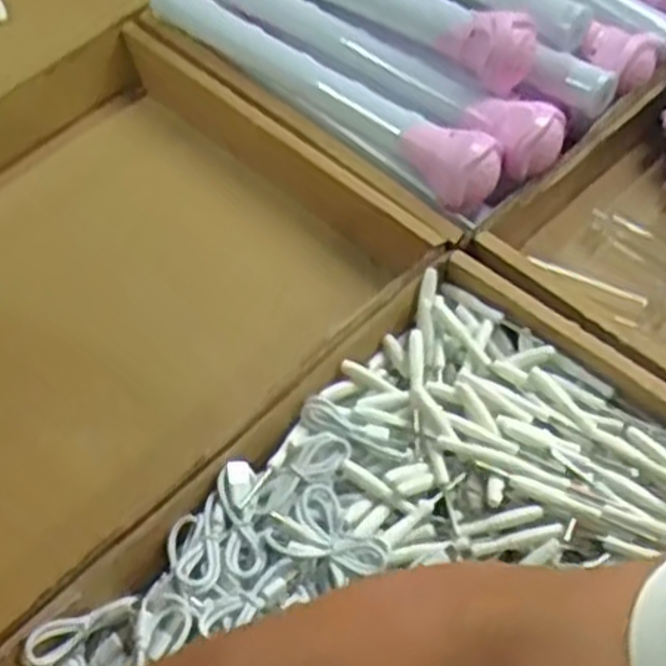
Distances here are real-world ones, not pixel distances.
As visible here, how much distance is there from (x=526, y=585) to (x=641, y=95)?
470mm

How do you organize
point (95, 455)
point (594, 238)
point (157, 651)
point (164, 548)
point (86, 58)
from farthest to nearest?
point (86, 58) → point (594, 238) → point (95, 455) → point (164, 548) → point (157, 651)

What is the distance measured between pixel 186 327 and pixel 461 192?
21.3 centimetres

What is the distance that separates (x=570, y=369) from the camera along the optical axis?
0.59m

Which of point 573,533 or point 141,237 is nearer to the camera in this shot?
point 573,533

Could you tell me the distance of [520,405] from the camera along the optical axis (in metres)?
0.58

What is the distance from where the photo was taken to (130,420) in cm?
61.9

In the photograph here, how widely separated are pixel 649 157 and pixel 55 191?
1.519 ft

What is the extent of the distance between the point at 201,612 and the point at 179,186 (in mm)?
357

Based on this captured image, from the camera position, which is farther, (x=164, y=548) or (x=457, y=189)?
(x=457, y=189)

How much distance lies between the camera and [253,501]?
0.55m

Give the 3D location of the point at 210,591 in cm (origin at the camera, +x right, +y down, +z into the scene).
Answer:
(-6.6, 13.9, 52.4)

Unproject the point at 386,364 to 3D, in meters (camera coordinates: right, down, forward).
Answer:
(0.034, 0.020, 0.613)

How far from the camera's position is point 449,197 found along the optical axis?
635 mm

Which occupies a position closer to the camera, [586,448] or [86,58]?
[586,448]

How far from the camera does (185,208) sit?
2.435 ft

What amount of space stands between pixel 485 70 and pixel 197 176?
0.24 meters

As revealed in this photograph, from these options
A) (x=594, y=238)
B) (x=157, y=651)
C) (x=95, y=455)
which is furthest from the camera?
(x=594, y=238)

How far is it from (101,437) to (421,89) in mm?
325

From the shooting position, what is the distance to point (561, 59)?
2.215 ft

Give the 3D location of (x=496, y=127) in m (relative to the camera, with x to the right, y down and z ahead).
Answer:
(0.112, -0.140, 0.658)

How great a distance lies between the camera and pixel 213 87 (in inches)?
28.31

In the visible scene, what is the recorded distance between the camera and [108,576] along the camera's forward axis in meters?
0.53
